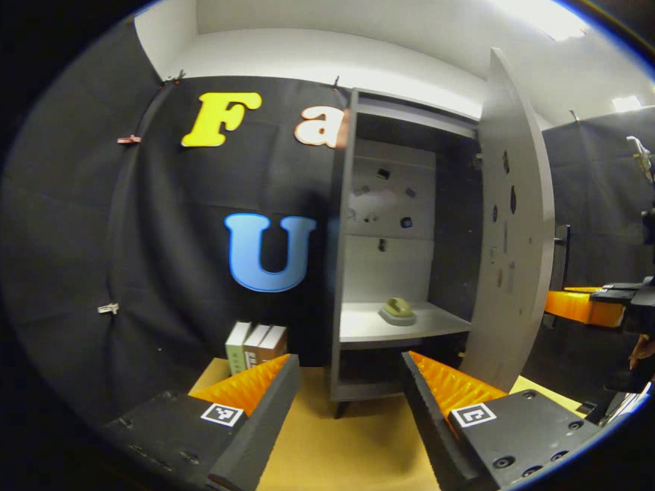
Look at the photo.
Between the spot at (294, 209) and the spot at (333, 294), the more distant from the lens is the spot at (294, 209).
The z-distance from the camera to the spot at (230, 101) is 824 mm.
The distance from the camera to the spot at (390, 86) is 1059 mm.
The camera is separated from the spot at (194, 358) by 805 mm.
